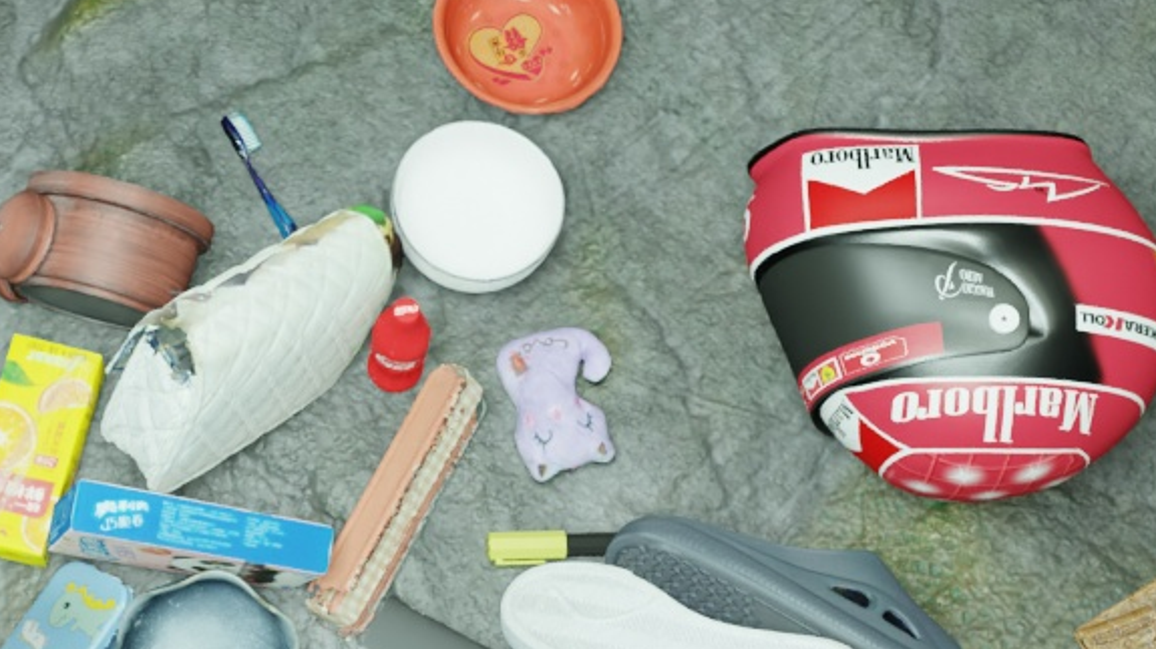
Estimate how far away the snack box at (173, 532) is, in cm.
110.4
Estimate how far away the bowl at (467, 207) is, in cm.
122.3
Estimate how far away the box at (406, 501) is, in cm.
118.0
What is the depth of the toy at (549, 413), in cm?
121.1
